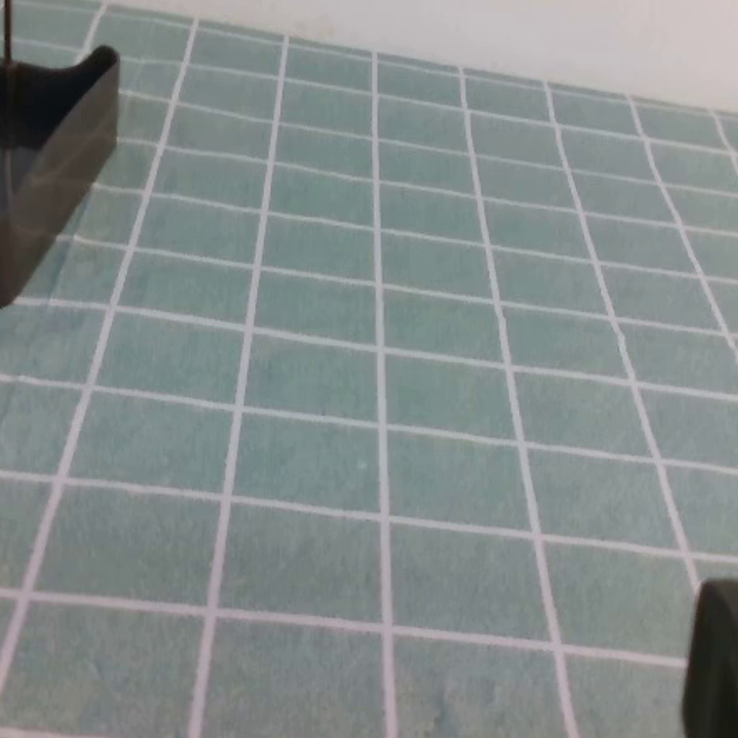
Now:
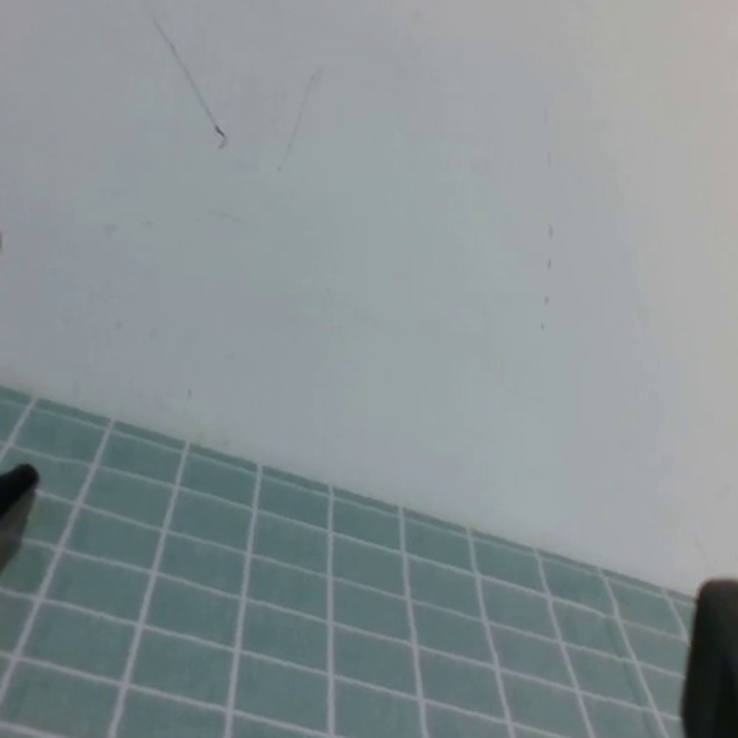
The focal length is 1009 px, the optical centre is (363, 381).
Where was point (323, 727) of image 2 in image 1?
[486, 294]
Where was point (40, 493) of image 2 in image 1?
[129, 93]
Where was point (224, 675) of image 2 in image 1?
[367, 253]
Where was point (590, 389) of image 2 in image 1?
out of view
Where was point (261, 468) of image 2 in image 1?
[375, 54]
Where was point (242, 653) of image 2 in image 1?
[384, 232]
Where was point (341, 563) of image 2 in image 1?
[483, 140]
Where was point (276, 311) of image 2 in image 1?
out of view
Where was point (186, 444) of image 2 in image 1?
[285, 37]
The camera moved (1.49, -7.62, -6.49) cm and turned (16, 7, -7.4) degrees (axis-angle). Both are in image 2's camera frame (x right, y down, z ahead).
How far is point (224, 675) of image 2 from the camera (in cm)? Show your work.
Same point in image 1: (367, 253)
Lens distortion: small
Without the rotation = (367, 253) rotated by (-16, -7, 7.4) degrees = (241, 530)
Disparity in y = 530 − 675 = -145 px
Pixels from centre = 530 − 381 = 149 px
Depth = (focal length × move down − pixels from centre × move ahead) ÷ disparity = (1009 × (-7.62) − 149 × (-6.49)) ÷ (-145) = (-7688.58 − (-967.01)) ÷ (-145) = -6721.57 ÷ (-145) = 46.4 cm
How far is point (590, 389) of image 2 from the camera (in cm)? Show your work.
Same point in image 1: out of view, so can't triangulate
Depth by eye ≈ 62.9 cm
